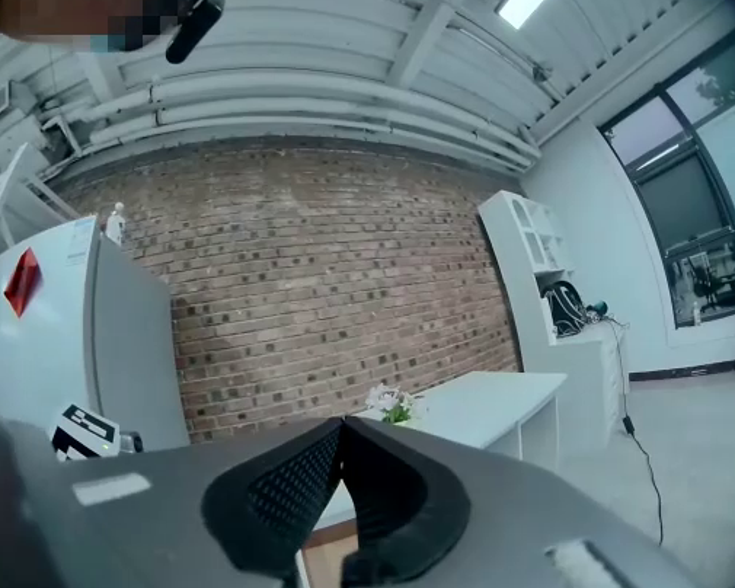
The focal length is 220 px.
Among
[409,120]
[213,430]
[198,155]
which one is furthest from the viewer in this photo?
[409,120]

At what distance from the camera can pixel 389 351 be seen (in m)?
1.12

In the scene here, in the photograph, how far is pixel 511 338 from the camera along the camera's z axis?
1.49 m

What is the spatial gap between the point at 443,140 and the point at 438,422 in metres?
1.97

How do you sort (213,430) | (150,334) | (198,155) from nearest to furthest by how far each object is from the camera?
(150,334) < (213,430) < (198,155)

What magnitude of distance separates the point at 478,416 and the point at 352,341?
25.13 inches

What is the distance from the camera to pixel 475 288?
1.47 meters

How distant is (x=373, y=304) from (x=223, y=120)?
4.592 ft

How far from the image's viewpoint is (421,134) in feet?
4.95

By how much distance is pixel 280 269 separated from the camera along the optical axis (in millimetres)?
1027

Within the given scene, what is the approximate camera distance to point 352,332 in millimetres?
1078

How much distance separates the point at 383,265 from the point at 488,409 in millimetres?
867

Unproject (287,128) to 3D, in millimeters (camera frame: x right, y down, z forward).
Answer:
(-514, -1141, 1261)

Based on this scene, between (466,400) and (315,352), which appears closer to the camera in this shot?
(466,400)

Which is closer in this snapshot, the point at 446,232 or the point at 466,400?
the point at 466,400

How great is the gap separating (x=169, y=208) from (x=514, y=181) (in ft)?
10.46

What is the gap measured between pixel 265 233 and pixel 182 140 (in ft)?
3.19

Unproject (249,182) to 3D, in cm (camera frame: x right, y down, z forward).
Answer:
(-65.8, -65.3, 109.1)

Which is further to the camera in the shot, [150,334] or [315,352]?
[315,352]

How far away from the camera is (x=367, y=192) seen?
135.2 centimetres

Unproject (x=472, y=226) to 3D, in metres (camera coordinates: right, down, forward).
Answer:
(0.820, -0.531, 1.637)

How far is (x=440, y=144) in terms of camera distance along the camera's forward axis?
1638 millimetres

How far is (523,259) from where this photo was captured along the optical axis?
1.35 meters
